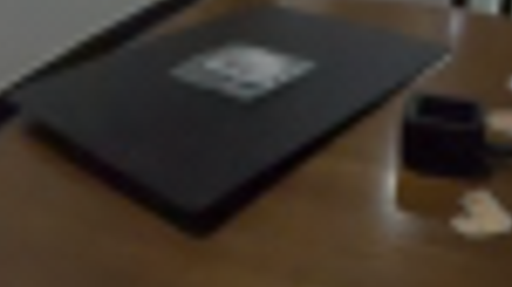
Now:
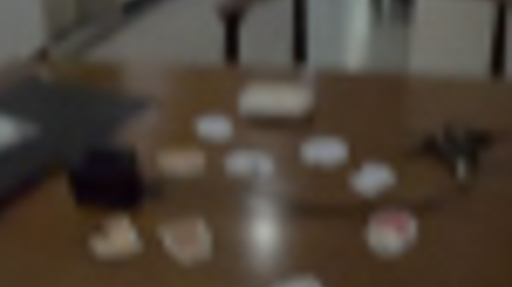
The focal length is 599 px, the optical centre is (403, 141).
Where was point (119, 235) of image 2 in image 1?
[485, 214]
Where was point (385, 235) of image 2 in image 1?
out of view
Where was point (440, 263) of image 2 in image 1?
out of view
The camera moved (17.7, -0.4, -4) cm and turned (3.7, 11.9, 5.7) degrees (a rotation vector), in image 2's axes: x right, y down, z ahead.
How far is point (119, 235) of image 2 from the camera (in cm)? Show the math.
In image 1: (485, 214)
Lens distortion: too large to triangulate
Depth: about 37.7 cm
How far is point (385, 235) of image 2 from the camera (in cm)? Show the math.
In image 1: out of view, so can't triangulate
Depth: about 40.7 cm
